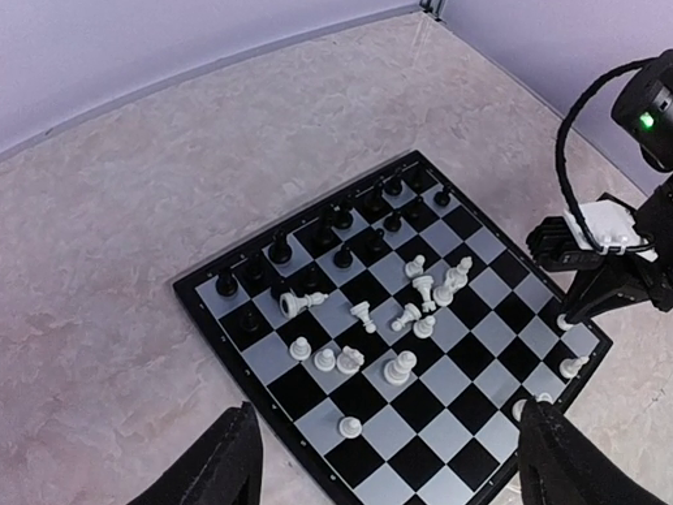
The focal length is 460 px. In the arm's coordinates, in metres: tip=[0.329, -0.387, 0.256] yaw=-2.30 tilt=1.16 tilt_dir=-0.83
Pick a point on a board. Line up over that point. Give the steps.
Board: at (473, 389)
Where the gripper would land: (308, 491)
Gap right in the image ≈ 0.123 m
Gap up in the image ≈ 0.080 m
Image right, in the arm's axes = (cos(yaw), sin(yaw)) = (cos(-2.30), sin(-2.30)) = (-0.666, -0.746)
Image up, in the arm's axes = (-sin(yaw), cos(yaw)) = (0.746, -0.666)
Move = gap right × image right + gap up × image up = 0.123 × (-0.666, -0.746) + 0.080 × (0.746, -0.666) = (-0.022, -0.145) m
Goal = tip + move = (0.329, -0.387) + (-0.022, -0.145) = (0.307, -0.532) m
Length of the move = √((-0.022)² + (-0.145)²) = 0.147 m
Already lined up (within 0.02 m)? 0.147 ≥ 0.02, so no
